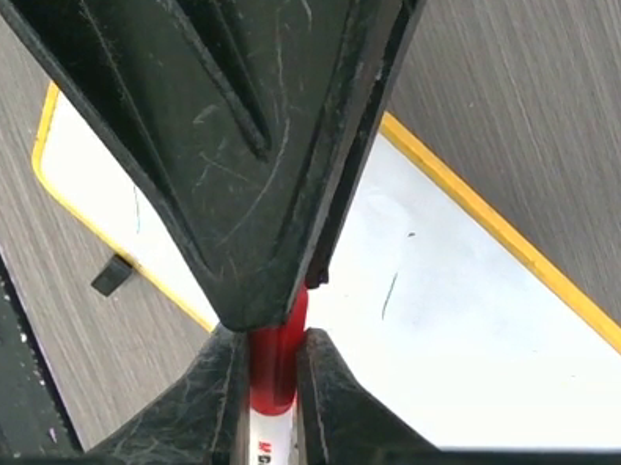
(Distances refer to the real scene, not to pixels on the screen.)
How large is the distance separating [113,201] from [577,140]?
27.5 cm

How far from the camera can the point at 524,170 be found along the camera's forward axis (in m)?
0.418

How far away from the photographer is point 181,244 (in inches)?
4.77

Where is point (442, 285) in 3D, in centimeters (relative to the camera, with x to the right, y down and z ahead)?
(5.2, 2.1, 26.9)

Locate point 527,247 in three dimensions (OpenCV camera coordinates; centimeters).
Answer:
(7.5, 0.5, 23.8)

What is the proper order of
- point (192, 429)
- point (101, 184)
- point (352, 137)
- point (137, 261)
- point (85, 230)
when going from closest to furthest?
point (192, 429) < point (352, 137) < point (101, 184) < point (137, 261) < point (85, 230)

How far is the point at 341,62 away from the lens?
0.321 feet

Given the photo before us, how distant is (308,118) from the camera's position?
10.4 cm

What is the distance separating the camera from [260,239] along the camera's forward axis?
11.7 cm

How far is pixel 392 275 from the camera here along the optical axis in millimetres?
281

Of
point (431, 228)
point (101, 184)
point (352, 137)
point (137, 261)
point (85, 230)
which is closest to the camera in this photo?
point (352, 137)

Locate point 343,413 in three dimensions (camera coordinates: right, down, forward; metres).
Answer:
(0.004, 0.025, 0.092)

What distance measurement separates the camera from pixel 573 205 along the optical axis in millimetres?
421

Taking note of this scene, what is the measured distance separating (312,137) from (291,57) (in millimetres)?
12

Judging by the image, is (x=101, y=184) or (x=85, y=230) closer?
(x=101, y=184)

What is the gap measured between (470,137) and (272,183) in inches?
12.81

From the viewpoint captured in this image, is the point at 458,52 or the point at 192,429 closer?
the point at 192,429

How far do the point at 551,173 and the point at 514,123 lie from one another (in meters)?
0.038

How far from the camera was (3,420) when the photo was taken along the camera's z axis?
429 mm

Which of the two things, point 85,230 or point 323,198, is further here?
point 85,230

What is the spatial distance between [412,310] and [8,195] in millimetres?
268

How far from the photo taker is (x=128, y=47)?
4.17 inches
